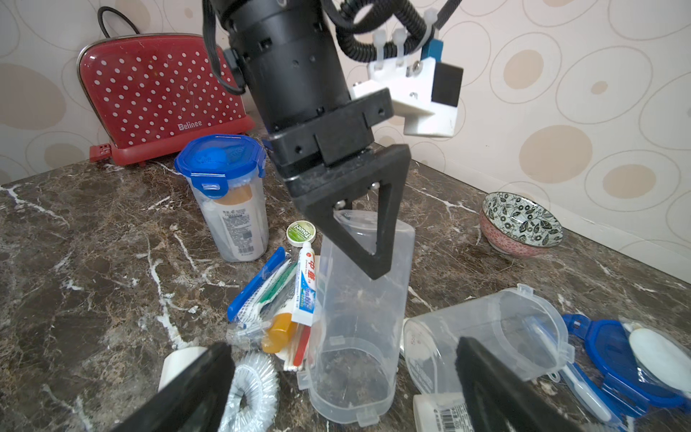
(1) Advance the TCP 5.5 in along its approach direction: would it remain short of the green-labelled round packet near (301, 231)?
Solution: Yes.
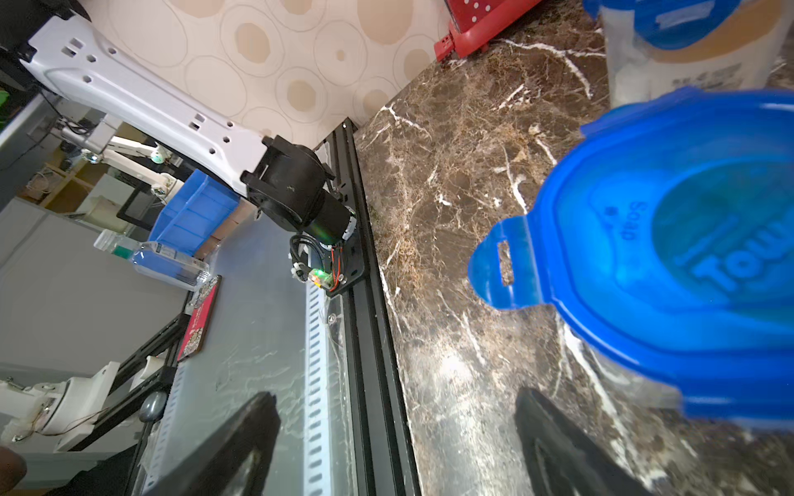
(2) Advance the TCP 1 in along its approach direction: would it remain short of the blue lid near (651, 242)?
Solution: No.
